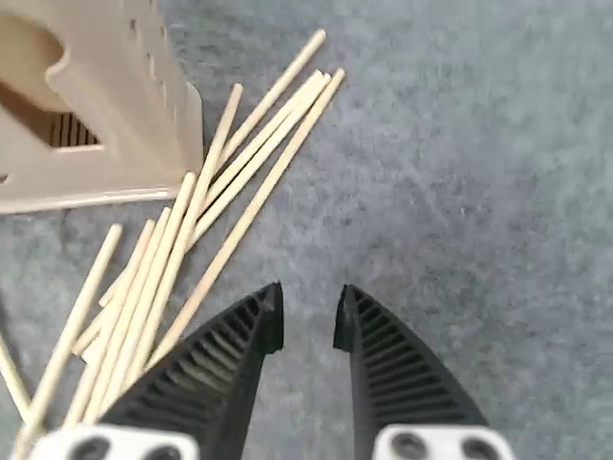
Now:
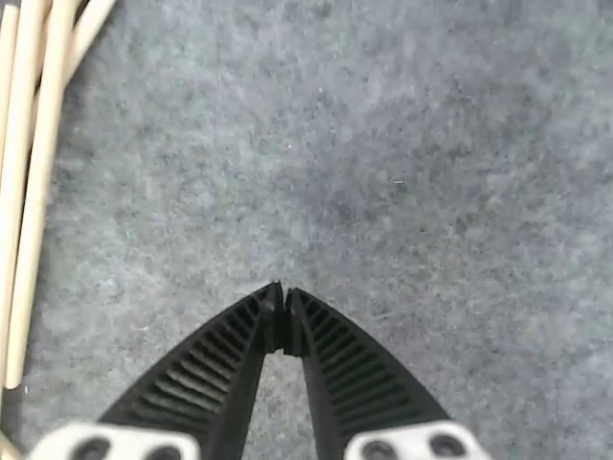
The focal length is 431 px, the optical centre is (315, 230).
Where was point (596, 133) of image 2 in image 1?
[520, 306]
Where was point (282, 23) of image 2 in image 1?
[321, 228]
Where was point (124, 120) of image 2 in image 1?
[216, 278]
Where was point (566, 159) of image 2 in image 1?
[503, 322]
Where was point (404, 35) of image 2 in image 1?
[395, 239]
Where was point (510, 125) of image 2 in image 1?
[464, 297]
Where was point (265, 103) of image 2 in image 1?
[308, 273]
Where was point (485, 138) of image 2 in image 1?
[448, 304]
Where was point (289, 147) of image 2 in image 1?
[321, 301]
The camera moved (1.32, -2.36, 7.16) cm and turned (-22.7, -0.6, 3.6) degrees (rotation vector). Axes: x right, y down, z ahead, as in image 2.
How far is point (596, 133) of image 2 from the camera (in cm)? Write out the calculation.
Match in image 1: (520, 306)
Lens distortion: small
Without the rotation = (520, 306) rotated by (22.7, 0.6, -3.6) degrees = (528, 119)
Disparity in x = 528 - 596 = -68 px
Pixels from centre = 528 - 315 = 213 px
Depth = (focal length · move right - pixels from centre · move ahead) / disparity = (431 · 1.32 - 213 · 7.16) / (-68) = (568.92 - 1525.08) / (-68) = -956.16 / (-68) = 14.1 cm
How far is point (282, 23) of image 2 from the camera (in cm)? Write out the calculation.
Match in image 1: (321, 228)
Lens distortion: small
Without the rotation = (321, 228) rotated by (22.7, 0.6, -3.6) degrees = (320, 47)
Disparity in x = 320 - 282 = 38 px
Pixels from centre = 320 - 315 = 5 px
Depth = (focal length · move right - pixels from centre · move ahead) / disparity = (431 · 1.32 - 5 · 7.16) / 38 = (568.92 - 35.8) / 38 = 533.12 / 38 = 14.0 cm
